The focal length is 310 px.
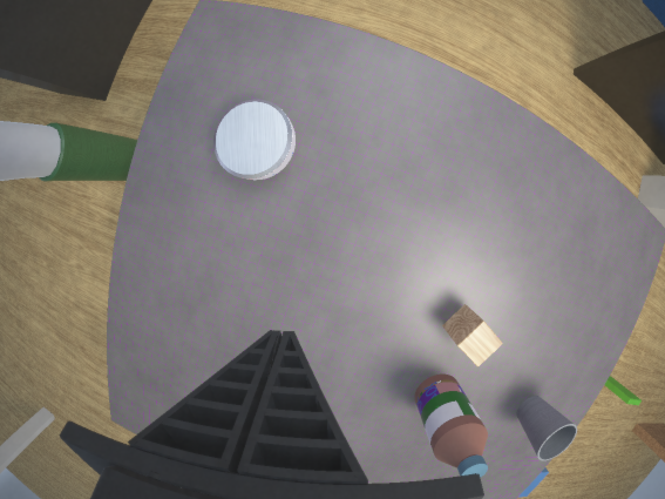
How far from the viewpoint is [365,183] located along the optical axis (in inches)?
13.03

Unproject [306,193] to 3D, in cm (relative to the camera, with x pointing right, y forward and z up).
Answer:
(-2.9, 33.4, 6.2)

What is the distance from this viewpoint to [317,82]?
12.26 inches

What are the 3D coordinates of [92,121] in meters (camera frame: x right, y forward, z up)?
(-1.090, 1.008, 0.585)

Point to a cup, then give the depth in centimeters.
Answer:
(543, 426), 31.0 centimeters

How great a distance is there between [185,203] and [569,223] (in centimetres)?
50.1

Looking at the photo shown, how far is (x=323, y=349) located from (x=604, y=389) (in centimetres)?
203.5

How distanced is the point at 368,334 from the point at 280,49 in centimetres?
35.7

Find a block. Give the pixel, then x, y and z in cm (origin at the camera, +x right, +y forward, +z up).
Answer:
(472,335), at (15.2, 30.1, -9.3)

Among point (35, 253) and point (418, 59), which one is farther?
point (35, 253)

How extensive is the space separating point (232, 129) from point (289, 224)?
0.398ft

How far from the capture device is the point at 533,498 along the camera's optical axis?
140.3 cm

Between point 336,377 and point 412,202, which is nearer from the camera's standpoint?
point 412,202

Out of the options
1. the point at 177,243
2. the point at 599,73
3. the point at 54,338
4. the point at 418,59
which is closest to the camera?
the point at 418,59

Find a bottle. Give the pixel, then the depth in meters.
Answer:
(452, 424), 0.276 meters

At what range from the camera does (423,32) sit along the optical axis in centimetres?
94.2

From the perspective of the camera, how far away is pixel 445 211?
1.098 feet

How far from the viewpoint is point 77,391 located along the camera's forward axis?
1265 mm

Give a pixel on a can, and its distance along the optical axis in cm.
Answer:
(255, 140), 29.0 cm

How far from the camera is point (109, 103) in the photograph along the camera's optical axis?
996 millimetres

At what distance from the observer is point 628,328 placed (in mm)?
361
